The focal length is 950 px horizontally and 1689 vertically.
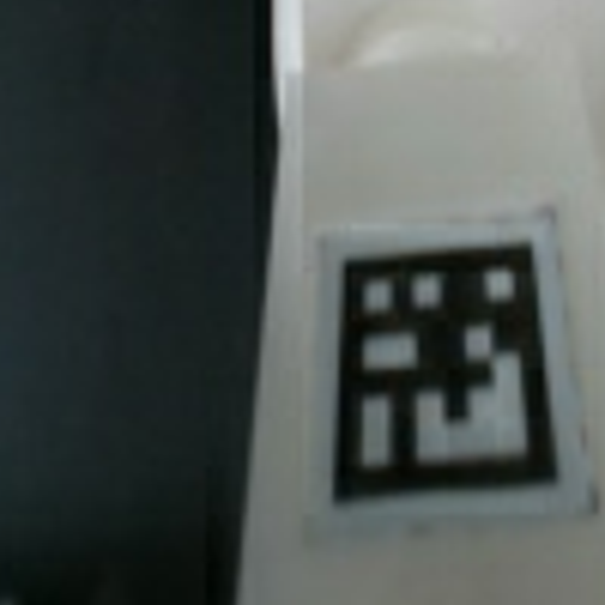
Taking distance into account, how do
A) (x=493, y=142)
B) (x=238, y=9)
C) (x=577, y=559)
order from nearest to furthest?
(x=577, y=559) → (x=493, y=142) → (x=238, y=9)

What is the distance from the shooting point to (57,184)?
166mm

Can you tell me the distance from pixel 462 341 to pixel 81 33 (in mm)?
89

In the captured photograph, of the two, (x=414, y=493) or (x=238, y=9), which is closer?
(x=414, y=493)

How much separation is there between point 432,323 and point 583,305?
0.051 feet

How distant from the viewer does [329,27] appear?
0.509ft

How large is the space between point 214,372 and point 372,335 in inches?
2.99

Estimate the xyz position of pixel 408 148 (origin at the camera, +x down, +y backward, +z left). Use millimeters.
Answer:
(-10, -111, -12)

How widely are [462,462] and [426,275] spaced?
0.052ft

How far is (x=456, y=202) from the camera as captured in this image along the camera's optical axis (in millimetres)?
105

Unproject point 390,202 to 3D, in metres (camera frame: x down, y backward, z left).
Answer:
(-0.006, -0.107, -0.010)

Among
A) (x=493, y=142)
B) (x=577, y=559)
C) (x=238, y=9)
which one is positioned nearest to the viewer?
(x=577, y=559)

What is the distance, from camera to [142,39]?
0.531 feet

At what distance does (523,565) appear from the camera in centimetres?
8.2

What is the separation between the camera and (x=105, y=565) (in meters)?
0.176

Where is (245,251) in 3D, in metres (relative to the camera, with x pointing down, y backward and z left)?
(-0.005, -0.166, 0.010)

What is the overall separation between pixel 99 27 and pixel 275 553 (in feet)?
0.296

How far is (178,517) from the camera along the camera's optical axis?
0.570 ft

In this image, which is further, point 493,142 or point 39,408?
point 39,408

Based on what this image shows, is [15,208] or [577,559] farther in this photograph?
[15,208]

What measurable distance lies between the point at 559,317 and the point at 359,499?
0.078ft

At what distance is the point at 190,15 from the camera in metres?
0.161

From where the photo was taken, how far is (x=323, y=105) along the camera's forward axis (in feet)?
0.386
